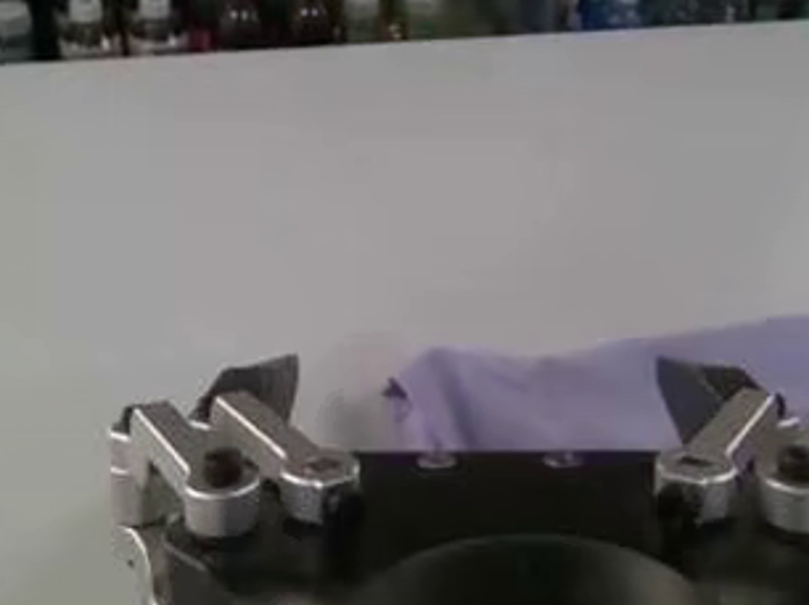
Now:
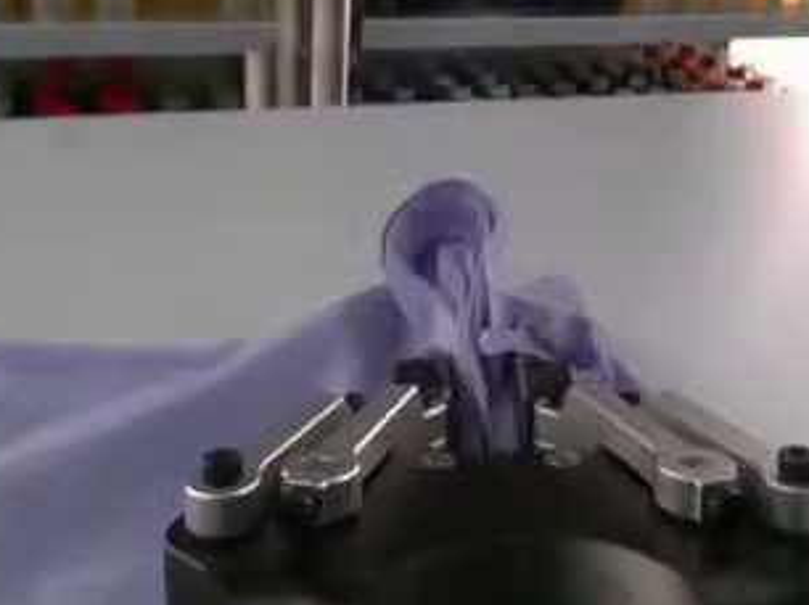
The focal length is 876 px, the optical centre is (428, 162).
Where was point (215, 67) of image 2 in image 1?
out of view
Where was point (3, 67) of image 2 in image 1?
out of view
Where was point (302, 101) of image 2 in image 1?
out of view
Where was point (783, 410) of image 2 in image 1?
out of view
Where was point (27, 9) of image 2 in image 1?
out of view
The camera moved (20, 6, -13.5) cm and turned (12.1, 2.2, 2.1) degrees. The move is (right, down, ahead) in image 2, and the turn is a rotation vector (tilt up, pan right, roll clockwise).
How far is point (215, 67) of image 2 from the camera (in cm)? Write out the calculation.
Same point in image 1: out of view, so can't triangulate
Estimated depth ≈ 129.8 cm
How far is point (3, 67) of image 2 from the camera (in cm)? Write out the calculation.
Same point in image 1: out of view, so can't triangulate
Estimated depth ≈ 116.5 cm
